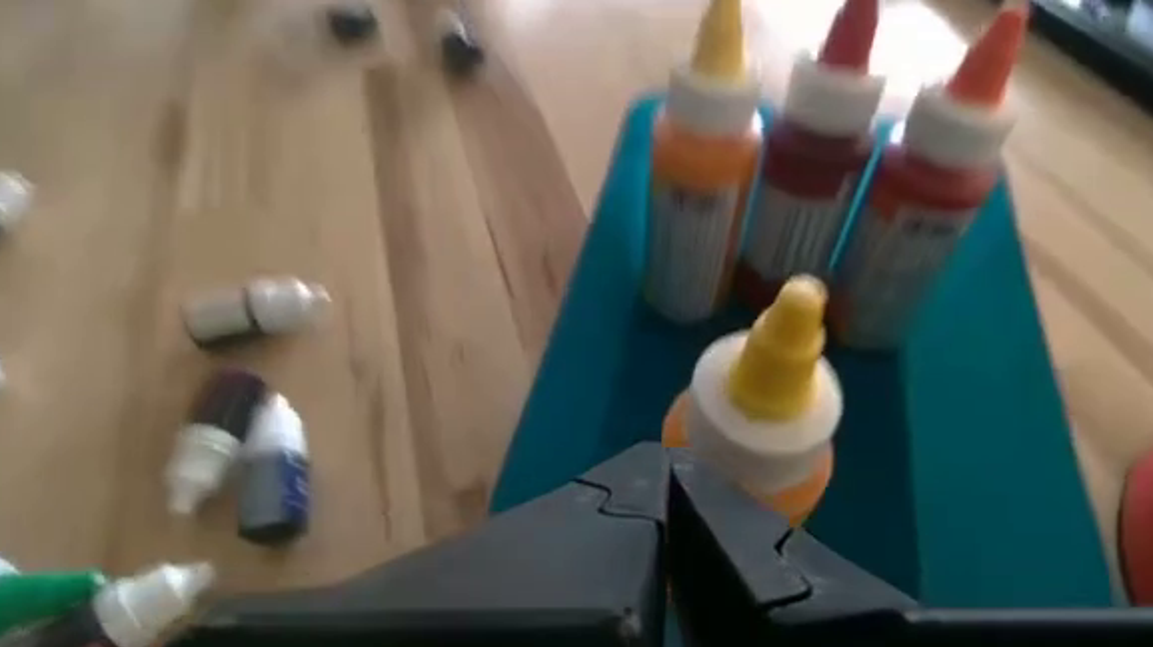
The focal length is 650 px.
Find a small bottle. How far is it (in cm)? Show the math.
Location: (822, 130)
Edge pixels: (768, 138), (862, 171)
Apparent size = sqrt((862 - 768)**2 + (171 - 138)**2) = 100 px
Physical size ~ 3.1 cm
Distance from the camera = focal length * physical size / apparent size = 650 * 3.1 / 100 = 20.1 cm
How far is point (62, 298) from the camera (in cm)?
25.6
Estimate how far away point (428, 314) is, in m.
0.256
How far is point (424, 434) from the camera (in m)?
0.224
